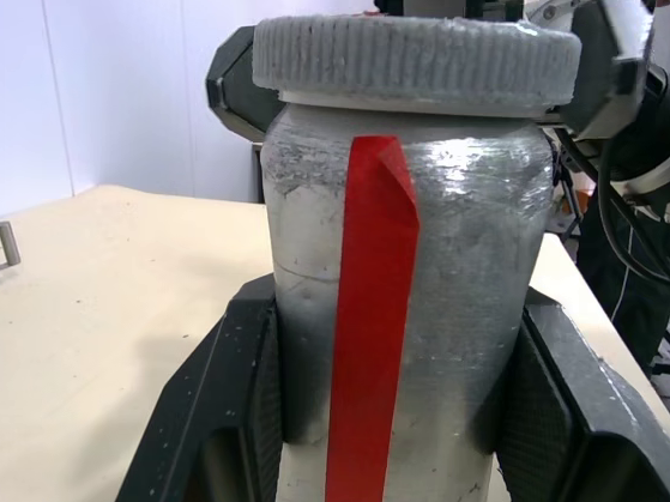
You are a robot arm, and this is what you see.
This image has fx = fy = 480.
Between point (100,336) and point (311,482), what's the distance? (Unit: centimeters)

They're about 37.6 cm apart.

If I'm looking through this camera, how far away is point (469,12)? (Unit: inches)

Estimated at 6.1 in.

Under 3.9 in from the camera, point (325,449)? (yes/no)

yes

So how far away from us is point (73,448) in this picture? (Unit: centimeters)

Approximately 28.1 cm.

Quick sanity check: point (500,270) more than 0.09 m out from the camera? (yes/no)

no

